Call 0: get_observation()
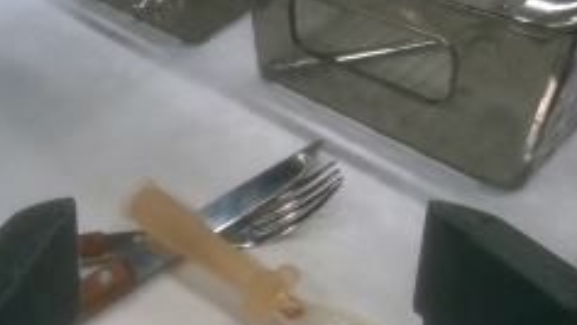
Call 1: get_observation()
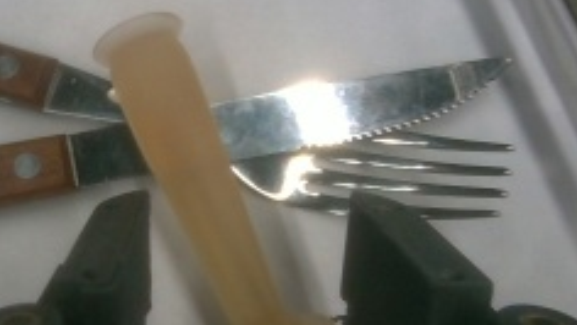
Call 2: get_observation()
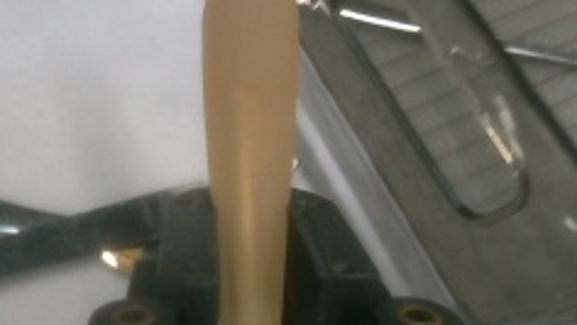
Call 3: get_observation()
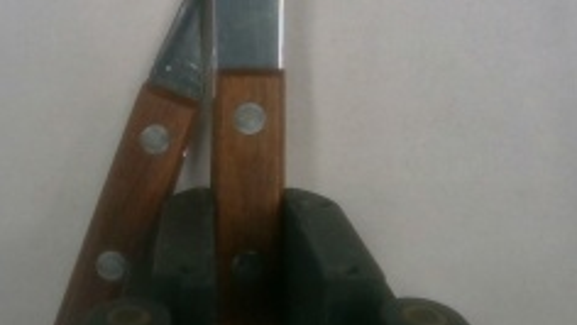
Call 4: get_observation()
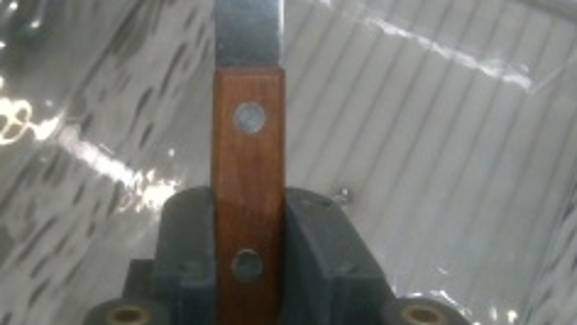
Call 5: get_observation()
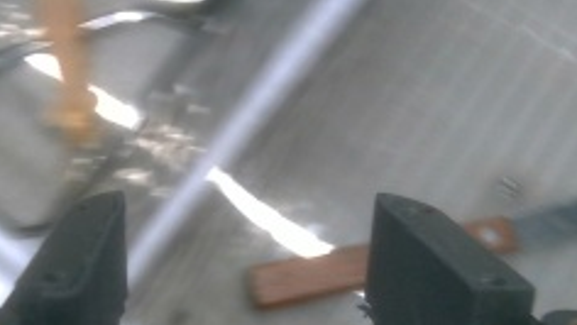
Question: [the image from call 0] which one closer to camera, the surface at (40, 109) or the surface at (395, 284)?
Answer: the surface at (395, 284)

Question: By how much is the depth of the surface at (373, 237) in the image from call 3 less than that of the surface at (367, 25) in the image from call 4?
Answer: 11.5 cm

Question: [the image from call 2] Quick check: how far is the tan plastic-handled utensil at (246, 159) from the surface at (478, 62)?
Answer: 7.5 cm

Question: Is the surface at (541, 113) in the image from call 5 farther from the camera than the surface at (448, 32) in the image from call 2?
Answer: yes

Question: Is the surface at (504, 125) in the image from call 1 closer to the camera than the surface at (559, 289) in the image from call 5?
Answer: yes

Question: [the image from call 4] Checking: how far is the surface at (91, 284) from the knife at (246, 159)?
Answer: 12.9 cm

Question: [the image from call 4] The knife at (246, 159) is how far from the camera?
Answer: 8.3 cm

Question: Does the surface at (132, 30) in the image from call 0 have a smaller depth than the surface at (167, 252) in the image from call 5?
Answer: no

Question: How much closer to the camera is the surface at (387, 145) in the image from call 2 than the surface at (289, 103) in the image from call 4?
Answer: 4.1 cm

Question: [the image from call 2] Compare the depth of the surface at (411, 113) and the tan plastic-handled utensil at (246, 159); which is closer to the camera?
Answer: the tan plastic-handled utensil at (246, 159)

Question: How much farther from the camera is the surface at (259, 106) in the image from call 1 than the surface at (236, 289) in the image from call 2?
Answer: 5.2 cm

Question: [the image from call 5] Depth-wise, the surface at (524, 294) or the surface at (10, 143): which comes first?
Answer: the surface at (524, 294)

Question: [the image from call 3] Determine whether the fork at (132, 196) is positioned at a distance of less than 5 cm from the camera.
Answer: no

